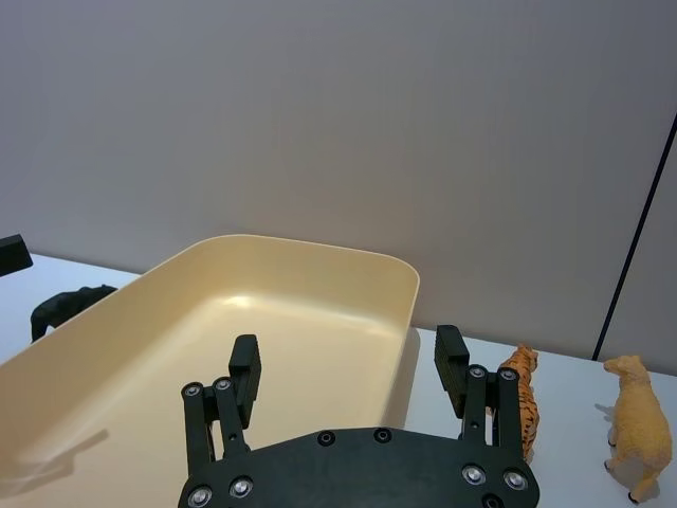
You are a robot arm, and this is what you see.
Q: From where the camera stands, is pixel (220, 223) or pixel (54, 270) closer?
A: pixel (220, 223)
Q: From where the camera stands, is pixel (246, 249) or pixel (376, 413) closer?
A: pixel (376, 413)
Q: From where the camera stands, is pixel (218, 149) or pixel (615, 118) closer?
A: pixel (615, 118)
